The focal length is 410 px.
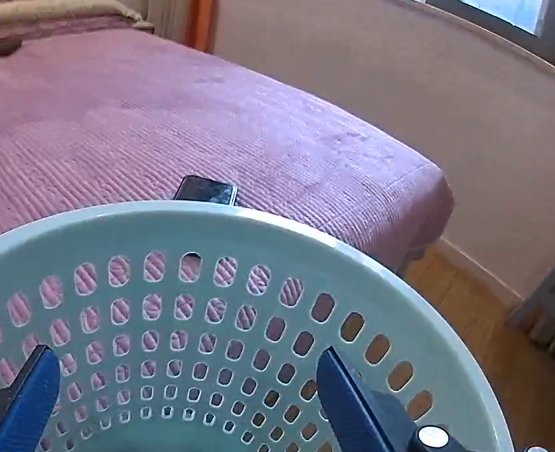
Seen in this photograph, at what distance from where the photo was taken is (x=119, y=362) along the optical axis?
222mm

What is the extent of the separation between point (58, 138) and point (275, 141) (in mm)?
399

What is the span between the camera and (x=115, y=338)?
0.700ft

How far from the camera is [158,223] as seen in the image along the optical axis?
200mm

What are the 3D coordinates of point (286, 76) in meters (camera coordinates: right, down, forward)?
(0.064, -0.712, 1.873)

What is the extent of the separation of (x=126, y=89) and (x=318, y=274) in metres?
0.803

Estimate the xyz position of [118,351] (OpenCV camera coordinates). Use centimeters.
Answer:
(-9.2, 7.4, 21.9)

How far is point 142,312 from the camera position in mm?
215

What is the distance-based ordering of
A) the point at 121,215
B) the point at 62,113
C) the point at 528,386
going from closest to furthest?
the point at 121,215 < the point at 62,113 < the point at 528,386

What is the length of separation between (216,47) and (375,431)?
2.256 m

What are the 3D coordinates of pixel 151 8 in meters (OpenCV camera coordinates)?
(-0.688, -1.316, 2.117)

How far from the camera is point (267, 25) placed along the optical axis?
183.9 centimetres

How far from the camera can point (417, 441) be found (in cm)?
7.8

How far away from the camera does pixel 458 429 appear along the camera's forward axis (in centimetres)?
16.5

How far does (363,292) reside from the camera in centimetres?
21.4

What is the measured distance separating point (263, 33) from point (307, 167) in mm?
1421

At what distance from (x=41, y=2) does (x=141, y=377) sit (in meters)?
1.571

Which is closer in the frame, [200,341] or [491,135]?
[200,341]

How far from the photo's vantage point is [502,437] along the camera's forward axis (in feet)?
0.468

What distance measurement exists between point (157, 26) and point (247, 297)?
2334 millimetres

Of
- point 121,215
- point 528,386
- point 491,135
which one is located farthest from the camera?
point 491,135

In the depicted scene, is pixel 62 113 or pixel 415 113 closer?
pixel 62 113

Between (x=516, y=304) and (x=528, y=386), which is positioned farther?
(x=516, y=304)
